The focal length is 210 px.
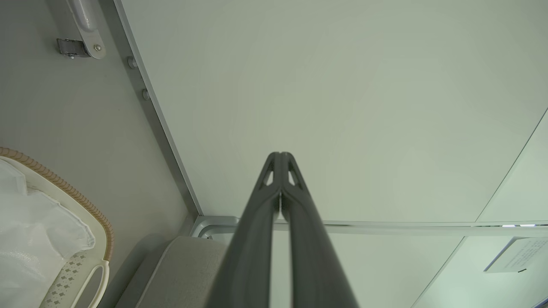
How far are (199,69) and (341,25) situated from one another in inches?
14.65

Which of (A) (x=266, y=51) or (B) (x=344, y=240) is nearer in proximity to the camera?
(A) (x=266, y=51)

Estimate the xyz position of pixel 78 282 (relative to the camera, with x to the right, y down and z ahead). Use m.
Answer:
(-0.357, 0.247, 0.361)

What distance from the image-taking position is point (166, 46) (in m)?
0.54

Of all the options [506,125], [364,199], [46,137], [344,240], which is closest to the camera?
[46,137]

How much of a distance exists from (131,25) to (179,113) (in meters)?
0.25

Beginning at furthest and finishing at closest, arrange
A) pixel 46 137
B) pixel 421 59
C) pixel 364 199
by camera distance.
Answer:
pixel 364 199, pixel 421 59, pixel 46 137

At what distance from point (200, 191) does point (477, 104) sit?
2.977 feet

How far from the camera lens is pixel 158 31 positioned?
523 millimetres

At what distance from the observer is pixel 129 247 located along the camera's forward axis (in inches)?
23.83

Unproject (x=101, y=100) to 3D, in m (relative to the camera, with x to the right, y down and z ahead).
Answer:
(-0.447, -0.123, 0.531)

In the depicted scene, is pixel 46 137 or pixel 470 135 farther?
pixel 470 135

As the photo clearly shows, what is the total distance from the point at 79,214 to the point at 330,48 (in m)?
0.61

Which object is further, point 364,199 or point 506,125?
point 364,199

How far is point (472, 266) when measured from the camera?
856mm

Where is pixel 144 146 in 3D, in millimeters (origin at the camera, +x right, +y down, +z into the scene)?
(-423, -2, 680)

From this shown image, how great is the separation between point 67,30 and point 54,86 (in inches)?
5.26

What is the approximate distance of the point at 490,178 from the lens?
63.6 cm

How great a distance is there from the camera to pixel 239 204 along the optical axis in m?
0.84

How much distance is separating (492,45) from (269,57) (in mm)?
514

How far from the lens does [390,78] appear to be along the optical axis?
20.56 inches

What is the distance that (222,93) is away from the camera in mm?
596

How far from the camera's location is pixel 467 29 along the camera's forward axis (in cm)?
44.0
